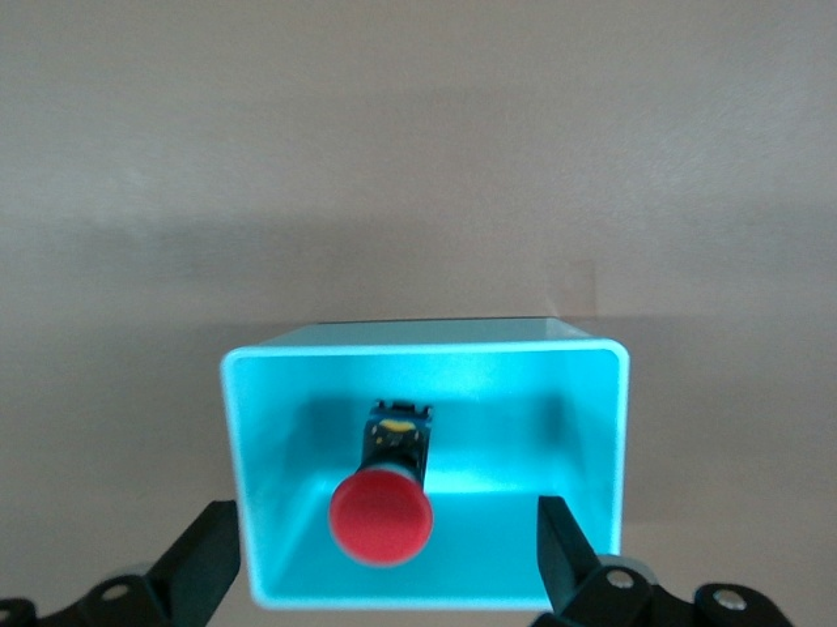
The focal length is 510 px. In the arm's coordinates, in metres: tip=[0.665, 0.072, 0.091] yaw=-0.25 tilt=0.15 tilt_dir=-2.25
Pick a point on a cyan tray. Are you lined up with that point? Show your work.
Cyan tray: at (602, 451)
Where the gripper would land: (397, 478)
Offset right in the image: about 0.078 m
Offset up in the image: about 0.002 m
Image right, in the arm's axes = (cos(yaw), sin(yaw)) = (cos(-0.25), sin(-0.25)) = (0.969, -0.247)
Image up, in the arm's axes = (-sin(yaw), cos(yaw)) = (0.247, 0.969)
Move = offset right * image right + offset up * image up = 0.078 * (0.969, -0.247) + 0.002 * (0.247, 0.969) = (0.076, -0.017) m
Target = tip + move = (0.665, 0.072) + (0.076, -0.017) = (0.741, 0.055) m
Distance to move = sqrt(0.076^2 + (-0.017)^2) = 0.078 m
Lined up (within 0.02 m)? 0.078 >= 0.02, so no
